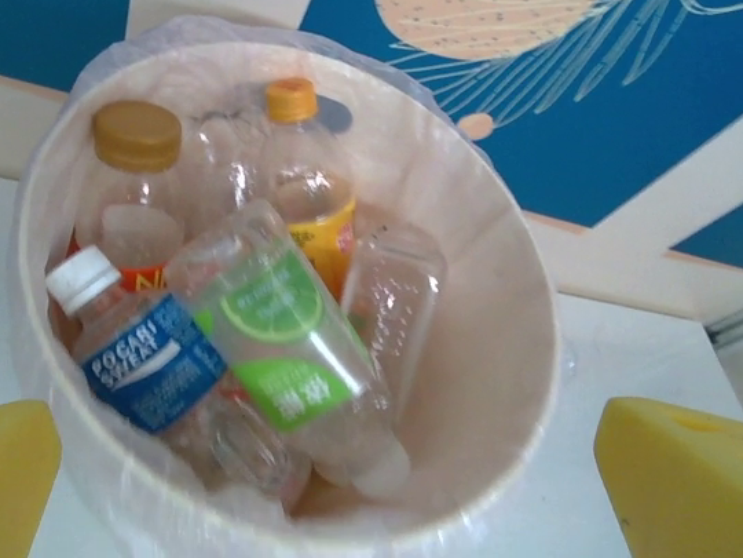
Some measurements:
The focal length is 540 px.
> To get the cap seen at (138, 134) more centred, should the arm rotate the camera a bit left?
Yes
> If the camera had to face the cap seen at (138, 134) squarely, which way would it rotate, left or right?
Left
